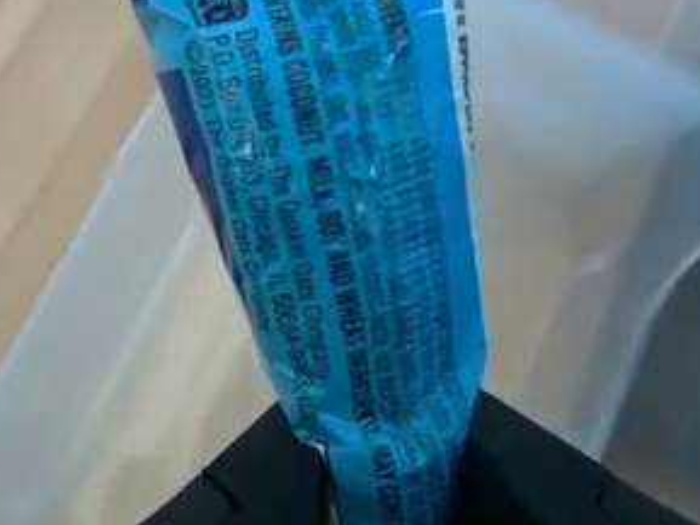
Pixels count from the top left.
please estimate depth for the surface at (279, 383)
~7.5 centimeters
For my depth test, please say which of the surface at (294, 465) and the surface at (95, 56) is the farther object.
The surface at (95, 56)
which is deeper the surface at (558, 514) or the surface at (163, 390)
The surface at (163, 390)
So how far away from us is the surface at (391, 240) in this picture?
~7.2 centimeters
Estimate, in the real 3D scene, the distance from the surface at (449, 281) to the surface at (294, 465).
~2.3 centimeters
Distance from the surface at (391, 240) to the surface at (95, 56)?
~22.4 centimeters
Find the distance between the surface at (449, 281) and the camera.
~7.5 centimeters
